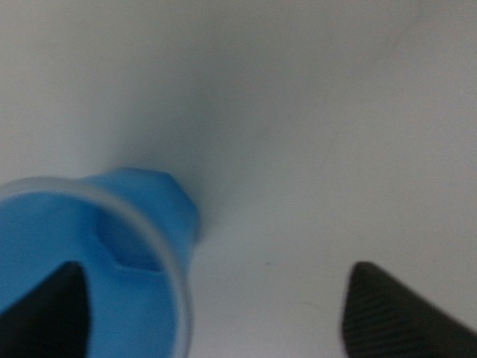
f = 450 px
For the fingers to line up with the cup near x=32, y=249, the hand should shift 6.1 centimetres left.
The cup near x=32, y=249 lies ahead of the gripper tips, along the gripper axis, by 3.9 centimetres.
